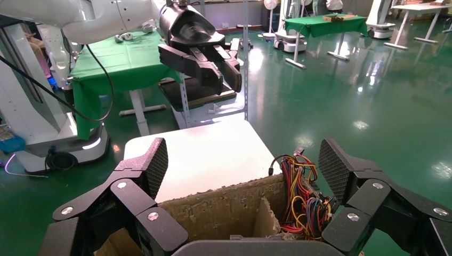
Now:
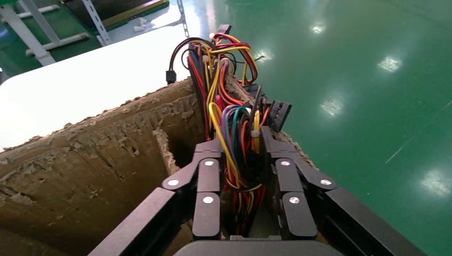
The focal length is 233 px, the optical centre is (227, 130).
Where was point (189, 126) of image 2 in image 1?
[274, 198]
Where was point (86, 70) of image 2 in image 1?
[182, 142]
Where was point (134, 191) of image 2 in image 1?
[232, 231]
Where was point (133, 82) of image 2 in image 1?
[214, 157]
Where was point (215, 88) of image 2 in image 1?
[295, 182]
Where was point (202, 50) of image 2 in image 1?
[290, 161]
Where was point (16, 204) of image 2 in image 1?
[189, 220]
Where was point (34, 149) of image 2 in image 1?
[209, 195]
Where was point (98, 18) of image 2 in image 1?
[186, 102]
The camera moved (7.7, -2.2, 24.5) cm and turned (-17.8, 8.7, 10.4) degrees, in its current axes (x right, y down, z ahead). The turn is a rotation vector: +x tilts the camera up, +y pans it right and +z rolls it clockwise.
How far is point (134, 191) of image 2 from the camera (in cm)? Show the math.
Same point in image 1: (232, 231)
Lens distortion: small
With the camera's turn undone = (232, 231) rotated by (17.8, -8.7, -10.4) degrees = (208, 154)
Disparity in x = 208 - 134 = 74 px
Pixels from centre = 208 - 227 = -19 px
Depth = (focal length × move right - pixels from centre × move ahead) / disparity = (233 × 7.7 - (-19) × 24.5) / 74 = (1794.1 - (-465.5)) / 74 = 2259.6 / 74 = 30.5 cm
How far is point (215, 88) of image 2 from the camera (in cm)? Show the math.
Same point in image 1: (295, 182)
Lens distortion: small
With the camera's turn undone = (295, 182) rotated by (17.8, -8.7, -10.4) degrees = (259, 99)
Disparity in x = 259 - 215 = 44 px
Pixels from centre = 259 - 227 = 32 px
Depth = (focal length × move right - pixels from centre × move ahead) / disparity = (233 × 7.7 - 32 × 24.5) / 44 = (1794.1 - 784) / 44 = 1010.1 / 44 = 23.0 cm
